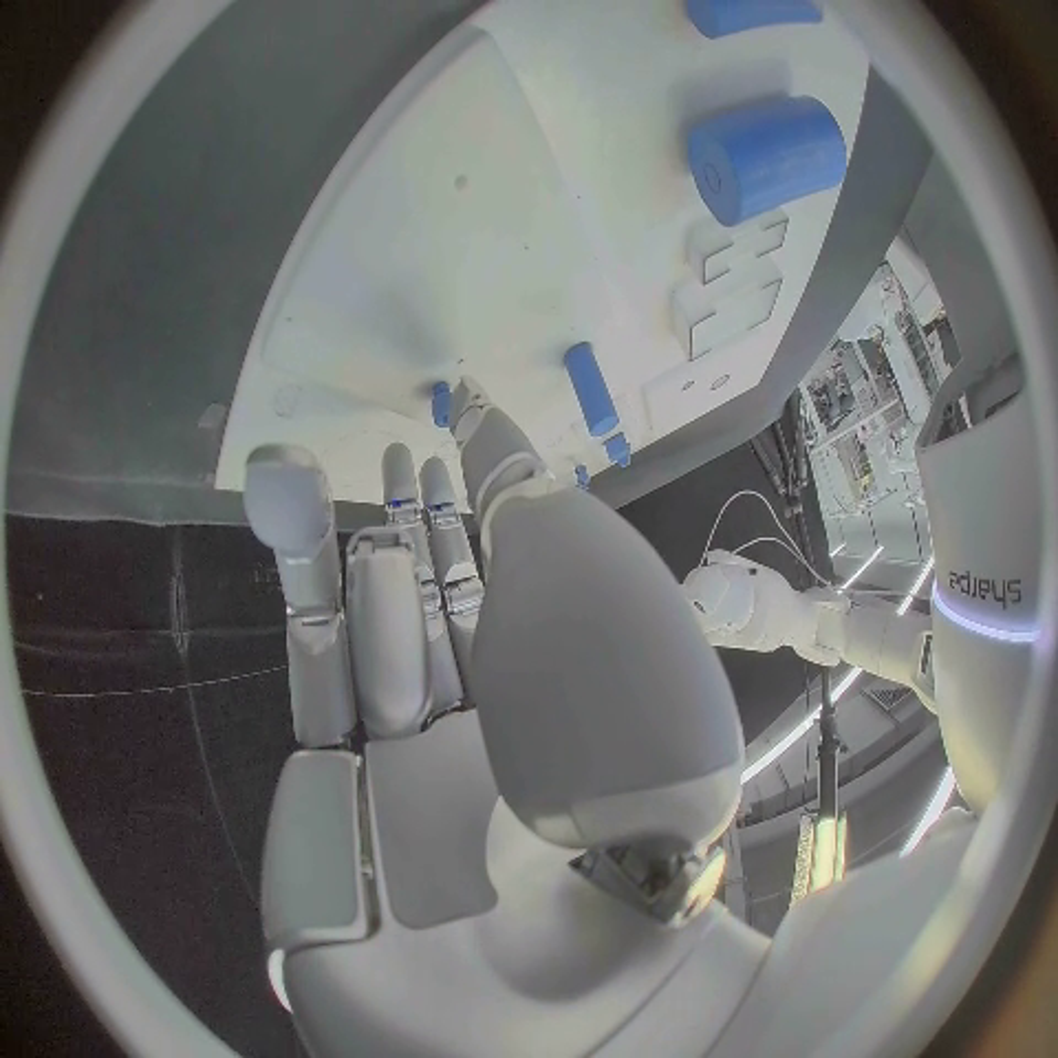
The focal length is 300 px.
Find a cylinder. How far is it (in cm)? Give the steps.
Position in the image: (583, 369)
Edge pixels: (575, 347), (606, 432)
Apparent size = sqrt((606 - 575)^2 + (432 - 347)^2) = 90 px
Actual size ≈ 4.2 cm
Distance = focal length * actual size / apparent size = 300 * 4.2 / 90 = 14.0 cm
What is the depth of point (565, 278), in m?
0.118
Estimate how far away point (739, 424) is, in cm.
45.2
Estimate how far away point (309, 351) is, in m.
0.099
